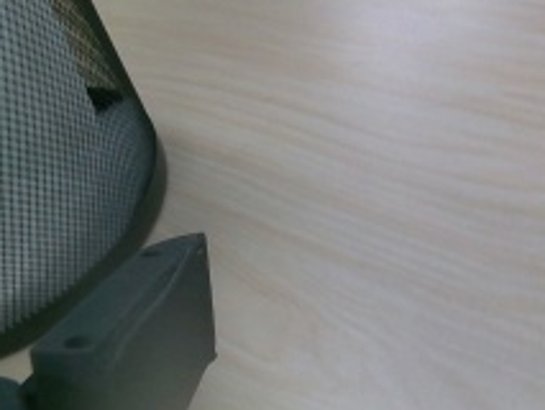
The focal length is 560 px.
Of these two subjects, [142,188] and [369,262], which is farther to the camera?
[142,188]

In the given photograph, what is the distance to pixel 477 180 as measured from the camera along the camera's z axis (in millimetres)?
266

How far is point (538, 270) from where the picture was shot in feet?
0.737

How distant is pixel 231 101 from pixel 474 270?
0.195m

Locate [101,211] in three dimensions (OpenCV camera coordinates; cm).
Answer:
(-8.1, 0.4, 28.7)

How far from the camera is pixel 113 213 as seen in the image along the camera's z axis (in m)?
0.295

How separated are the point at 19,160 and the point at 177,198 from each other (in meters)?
0.084

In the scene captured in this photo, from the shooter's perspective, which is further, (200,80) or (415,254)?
(200,80)

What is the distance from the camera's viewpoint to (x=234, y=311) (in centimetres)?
25.8

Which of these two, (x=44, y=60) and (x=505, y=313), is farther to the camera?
(x=44, y=60)

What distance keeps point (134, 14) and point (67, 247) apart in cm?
25.8

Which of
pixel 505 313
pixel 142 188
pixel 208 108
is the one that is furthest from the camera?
pixel 208 108

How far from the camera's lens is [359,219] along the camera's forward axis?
0.892 feet

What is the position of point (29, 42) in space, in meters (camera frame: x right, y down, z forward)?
(-0.096, -0.065, 0.246)

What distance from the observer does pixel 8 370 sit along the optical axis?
0.892ft

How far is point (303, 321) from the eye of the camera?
9.59 inches

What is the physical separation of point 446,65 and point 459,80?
0.017 meters

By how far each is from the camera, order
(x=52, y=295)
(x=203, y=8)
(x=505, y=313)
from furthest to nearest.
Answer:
(x=203, y=8) → (x=52, y=295) → (x=505, y=313)

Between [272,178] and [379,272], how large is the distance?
0.291ft

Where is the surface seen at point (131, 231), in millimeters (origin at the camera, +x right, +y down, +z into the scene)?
(-71, 14, 305)

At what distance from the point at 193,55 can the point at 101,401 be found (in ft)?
1.199

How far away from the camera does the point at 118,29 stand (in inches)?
18.17

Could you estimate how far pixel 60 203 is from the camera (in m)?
0.271
